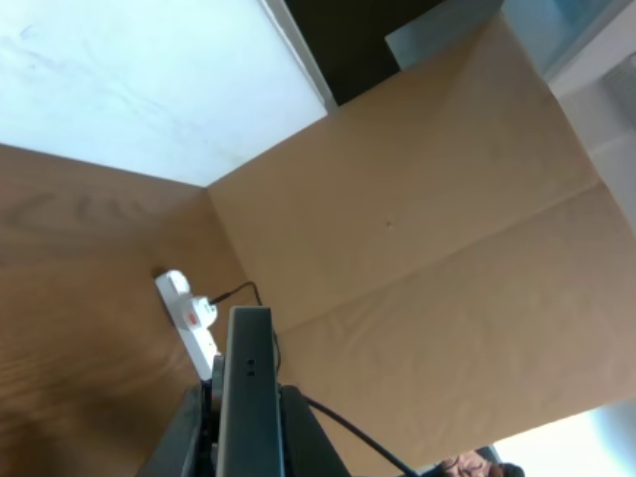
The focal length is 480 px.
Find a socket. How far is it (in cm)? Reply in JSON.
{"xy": [189, 310], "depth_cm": 75.4}
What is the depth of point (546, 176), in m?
0.968
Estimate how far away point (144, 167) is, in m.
0.912
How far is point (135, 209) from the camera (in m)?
0.839
